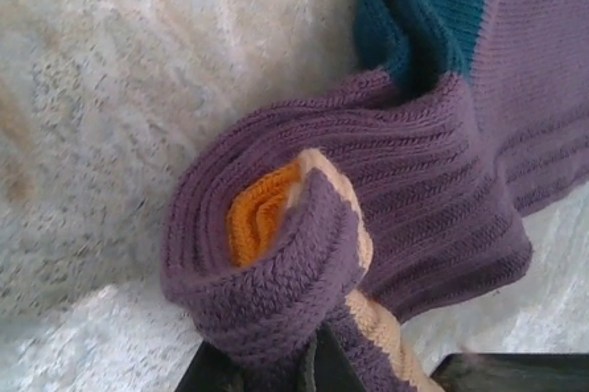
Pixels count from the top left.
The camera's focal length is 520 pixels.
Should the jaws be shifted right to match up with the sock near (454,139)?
Yes.
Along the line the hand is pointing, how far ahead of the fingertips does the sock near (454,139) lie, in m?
0.039 m.
